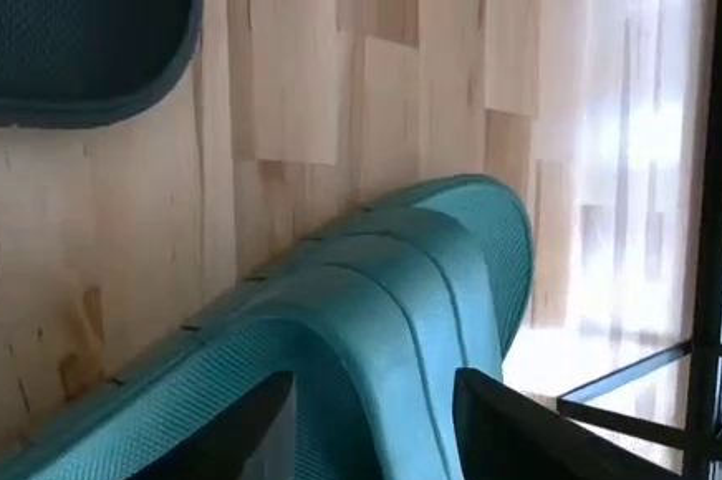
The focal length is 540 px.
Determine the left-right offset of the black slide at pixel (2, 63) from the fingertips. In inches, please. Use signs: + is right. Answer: -3.1
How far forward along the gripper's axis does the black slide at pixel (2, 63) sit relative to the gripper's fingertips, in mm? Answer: 24
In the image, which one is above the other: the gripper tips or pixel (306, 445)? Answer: the gripper tips
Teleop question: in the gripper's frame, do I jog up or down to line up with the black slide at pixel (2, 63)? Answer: up
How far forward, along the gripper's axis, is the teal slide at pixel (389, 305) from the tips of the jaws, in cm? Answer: 3.8
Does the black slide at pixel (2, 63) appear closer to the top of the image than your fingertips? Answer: yes
